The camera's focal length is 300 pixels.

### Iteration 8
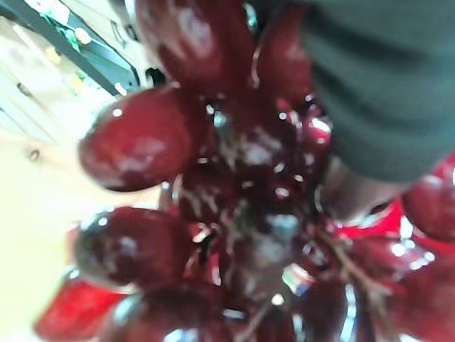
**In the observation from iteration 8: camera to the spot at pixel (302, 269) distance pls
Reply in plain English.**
The scene depth at the spot at pixel (302, 269) is 0.089 m.


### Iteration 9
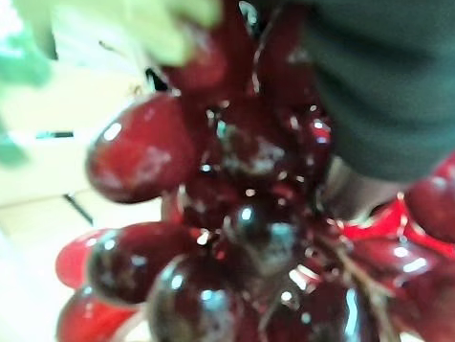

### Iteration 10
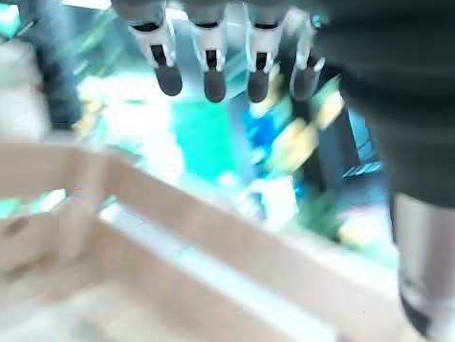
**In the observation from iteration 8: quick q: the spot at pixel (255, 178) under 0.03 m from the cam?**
no

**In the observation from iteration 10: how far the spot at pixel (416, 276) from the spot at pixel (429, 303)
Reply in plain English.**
The spot at pixel (416, 276) and the spot at pixel (429, 303) are 0.013 m apart.

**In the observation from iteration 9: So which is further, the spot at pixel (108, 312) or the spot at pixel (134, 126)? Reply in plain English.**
Comparing the spot at pixel (108, 312) with the spot at pixel (134, 126), the object at greater depth is the spot at pixel (108, 312).

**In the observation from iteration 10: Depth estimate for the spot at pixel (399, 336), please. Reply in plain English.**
The range from the camera to the spot at pixel (399, 336) is 0.207 m.

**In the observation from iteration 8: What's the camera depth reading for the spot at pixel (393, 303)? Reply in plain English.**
The estimated depth of the spot at pixel (393, 303) from the camera is 0.076 m.

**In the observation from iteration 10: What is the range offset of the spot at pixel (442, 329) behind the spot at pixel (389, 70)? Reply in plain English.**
Taking the spot at pixel (389, 70) as the reference, the spot at pixel (442, 329) is farther away by 0.049 m.

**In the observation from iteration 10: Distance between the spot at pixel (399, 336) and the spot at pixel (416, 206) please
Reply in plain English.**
Measured point to point, the spot at pixel (399, 336) and the spot at pixel (416, 206) are 0.177 m apart.

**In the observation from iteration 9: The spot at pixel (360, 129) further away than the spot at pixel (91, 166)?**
no

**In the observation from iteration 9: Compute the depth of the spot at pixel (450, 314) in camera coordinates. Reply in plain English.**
As far as I can tell, the spot at pixel (450, 314) is 0.068 m from the camera.

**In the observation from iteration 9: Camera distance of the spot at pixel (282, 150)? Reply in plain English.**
The z-distance from the camera to the spot at pixel (282, 150) is 0.085 m.

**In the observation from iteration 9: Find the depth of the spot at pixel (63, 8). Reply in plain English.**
Along the camera's viewing axis, the spot at pixel (63, 8) is 0.086 m out.

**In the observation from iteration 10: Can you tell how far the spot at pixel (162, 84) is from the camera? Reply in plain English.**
Along the camera's viewing axis, the spot at pixel (162, 84) is 0.187 m out.

